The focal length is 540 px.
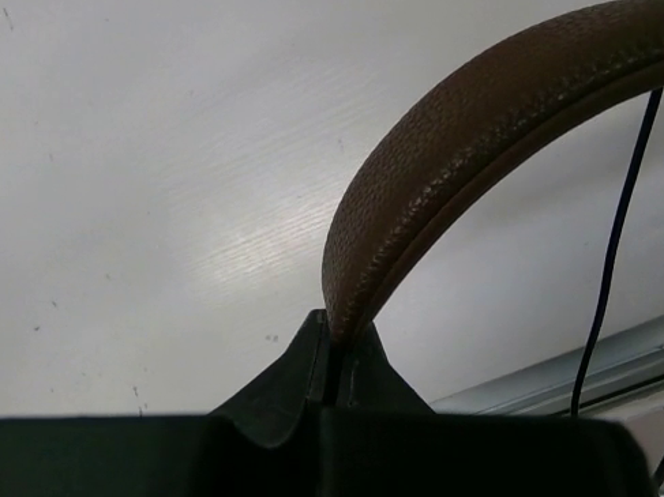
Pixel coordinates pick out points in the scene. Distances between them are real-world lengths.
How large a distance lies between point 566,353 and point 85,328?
13.68 inches

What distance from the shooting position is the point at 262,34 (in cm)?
36.4

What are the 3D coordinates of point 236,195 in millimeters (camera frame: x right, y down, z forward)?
(-66, -36, 378)

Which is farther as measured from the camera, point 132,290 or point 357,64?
point 132,290

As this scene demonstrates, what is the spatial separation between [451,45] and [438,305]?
0.167 m

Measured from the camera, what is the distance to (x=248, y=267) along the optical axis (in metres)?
0.380

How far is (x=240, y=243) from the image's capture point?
0.380 meters

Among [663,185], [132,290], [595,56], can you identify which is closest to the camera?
[595,56]

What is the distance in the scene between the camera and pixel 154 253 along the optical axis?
0.395 metres

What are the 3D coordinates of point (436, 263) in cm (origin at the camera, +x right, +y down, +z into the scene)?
(7.0, 1.0, 35.1)

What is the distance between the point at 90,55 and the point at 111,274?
0.157 meters

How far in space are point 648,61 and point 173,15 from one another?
0.351 metres

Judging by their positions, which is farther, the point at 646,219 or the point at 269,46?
the point at 269,46

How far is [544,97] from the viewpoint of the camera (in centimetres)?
9.6

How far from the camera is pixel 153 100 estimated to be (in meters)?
0.385

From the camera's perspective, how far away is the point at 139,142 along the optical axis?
0.390 metres

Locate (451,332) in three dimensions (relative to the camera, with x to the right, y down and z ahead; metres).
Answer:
(0.080, 0.057, 0.353)

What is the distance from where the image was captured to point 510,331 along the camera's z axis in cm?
34.4

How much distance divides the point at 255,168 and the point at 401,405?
12.10 inches

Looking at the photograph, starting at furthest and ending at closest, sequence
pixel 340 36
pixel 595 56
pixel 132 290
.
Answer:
pixel 132 290 > pixel 340 36 > pixel 595 56

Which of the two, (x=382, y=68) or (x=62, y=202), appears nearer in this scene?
(x=382, y=68)

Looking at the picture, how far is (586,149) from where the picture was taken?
12.78 inches

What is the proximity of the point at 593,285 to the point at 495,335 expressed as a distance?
0.070 m
